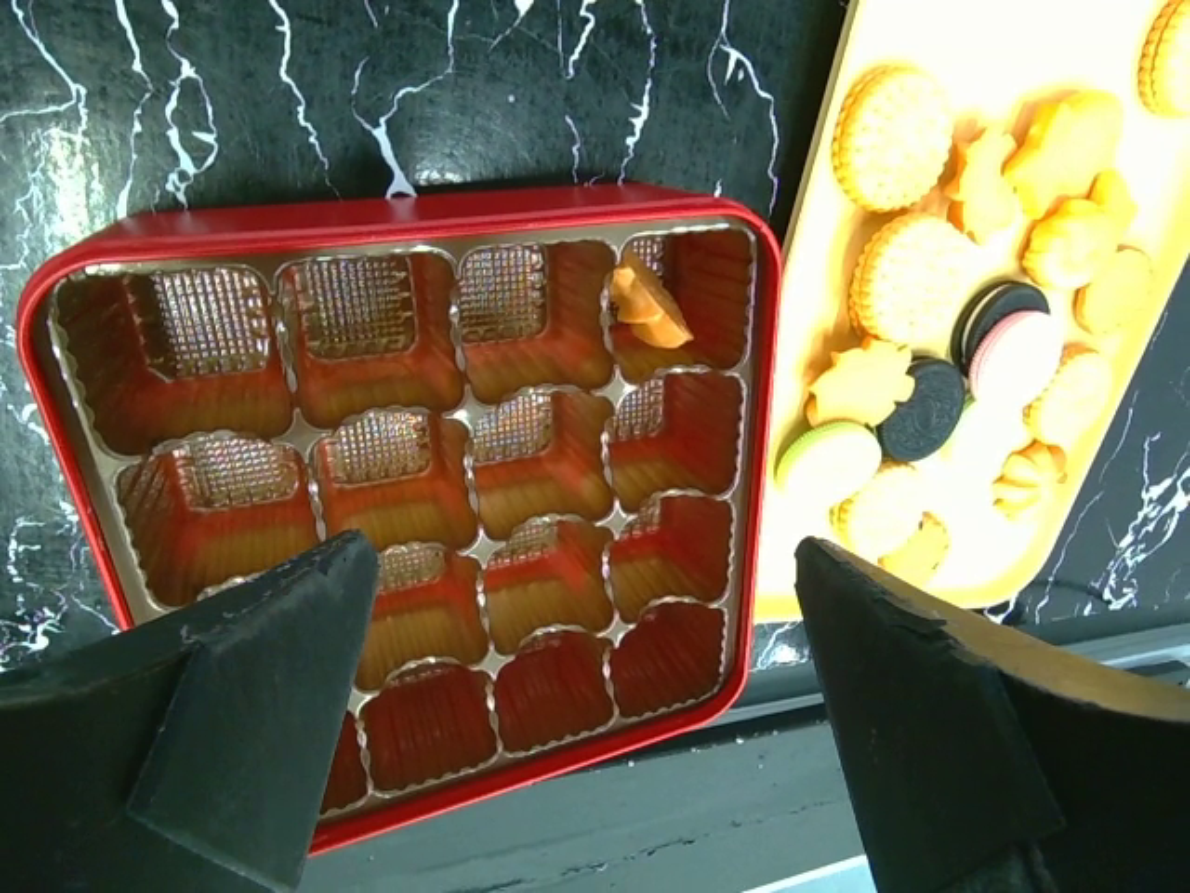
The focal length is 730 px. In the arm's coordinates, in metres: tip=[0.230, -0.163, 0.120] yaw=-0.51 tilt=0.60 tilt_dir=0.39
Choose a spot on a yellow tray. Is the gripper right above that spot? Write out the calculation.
Yellow tray: at (1006, 54)
Where the gripper would land: (465, 389)
Gap right in the picture ~ 0.209 m
Gap up in the picture ~ 0.109 m
Picture right, in the arm's axes = (cos(yaw), sin(yaw)) = (cos(-0.51), sin(-0.51)) = (0.873, -0.488)
Picture up, in the arm's axes = (-sin(yaw), cos(yaw)) = (0.488, 0.873)
Move = gap right * picture right + gap up * picture up = 0.209 * (0.873, -0.488) + 0.109 * (0.488, 0.873) = (0.236, -0.007) m
Goal = tip + move = (0.230, -0.163) + (0.236, -0.007) = (0.466, -0.170) m
Distance to move = sqrt(0.236**2 + (-0.007)**2) = 0.236 m
Lined up (within 0.02 m)? 0.236 >= 0.02, so no
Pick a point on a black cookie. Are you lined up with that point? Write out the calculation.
Black cookie: at (919, 426)
Where the gripper would land: (465, 389)
Gap right in the picture ~ 0.190 m
Gap up in the picture ~ -0.034 m
Picture right, in the arm's axes = (cos(yaw), sin(yaw)) = (cos(-0.51), sin(-0.51)) = (0.873, -0.488)
Picture up, in the arm's axes = (-sin(yaw), cos(yaw)) = (0.488, 0.873)
Move = gap right * picture right + gap up * picture up = 0.190 * (0.873, -0.488) + (-0.034) * (0.488, 0.873) = (0.149, -0.122) m
Goal = tip + move = (0.230, -0.163) + (0.149, -0.122) = (0.379, -0.285) m
Distance to move = sqrt(0.149**2 + (-0.122)**2) = 0.193 m
Lined up (within 0.02 m)? 0.193 >= 0.02, so no
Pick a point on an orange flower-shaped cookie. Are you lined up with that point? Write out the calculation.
Orange flower-shaped cookie: at (865, 382)
Where the gripper would land: (465, 389)
Gap right in the picture ~ 0.151 m
Gap up in the picture ~ -0.007 m
Picture right, in the arm's axes = (cos(yaw), sin(yaw)) = (cos(-0.51), sin(-0.51)) = (0.873, -0.488)
Picture up, in the arm's axes = (-sin(yaw), cos(yaw)) = (0.488, 0.873)
Move = gap right * picture right + gap up * picture up = 0.151 * (0.873, -0.488) + (-0.007) * (0.488, 0.873) = (0.128, -0.080) m
Goal = tip + move = (0.230, -0.163) + (0.128, -0.080) = (0.358, -0.243) m
Distance to move = sqrt(0.128**2 + (-0.080)**2) = 0.151 m
Lined up (within 0.02 m)? 0.151 >= 0.02, so no
